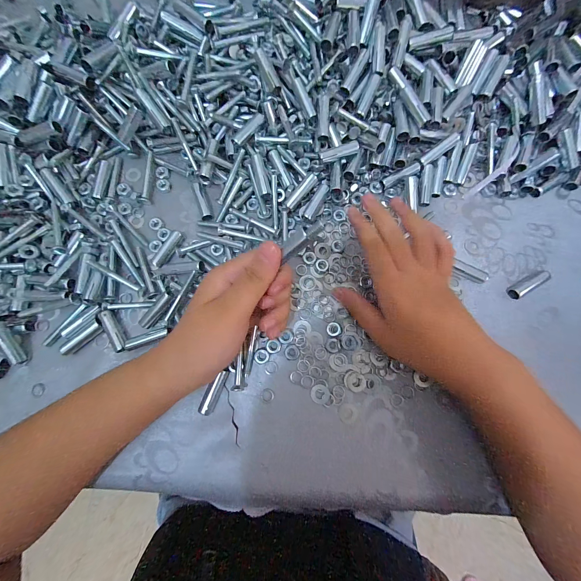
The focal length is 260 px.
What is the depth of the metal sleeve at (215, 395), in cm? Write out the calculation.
Endpoints: (223, 370), (203, 415)
Physical size ~ 4.3 cm
Size in pixels = sqrt((223 - 203)**2 + (415 - 370)**2) = 49 px
Distance from the camera = focal length * physical size / size in pixels = 260 * 4.3 / 49 = 22.8 cm
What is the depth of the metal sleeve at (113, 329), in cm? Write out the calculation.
Endpoints: (103, 310), (123, 351)
Physical size ~ 4.1 cm
Size in pixels = sqrt((123 - 103)**2 + (351 - 310)**2) = 46 px
Distance from the camera = focal length * physical size / size in pixels = 260 * 4.1 / 46 = 23.2 cm
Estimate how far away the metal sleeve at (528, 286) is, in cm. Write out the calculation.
Endpoints: (508, 296), (548, 271)
Physical size ~ 4.5 cm
Size in pixels = sqrt((548 - 508)**2 + (296 - 271)**2) = 47 px
Distance from the camera = focal length * physical size / size in pixels = 260 * 4.5 / 47 = 24.9 cm
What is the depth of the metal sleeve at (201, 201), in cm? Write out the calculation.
Endpoints: (196, 181), (208, 220)
Physical size ~ 4.2 cm
Size in pixels = sqrt((208 - 196)**2 + (220 - 181)**2) = 41 px
Distance from the camera = focal length * physical size / size in pixels = 260 * 4.2 / 41 = 26.6 cm
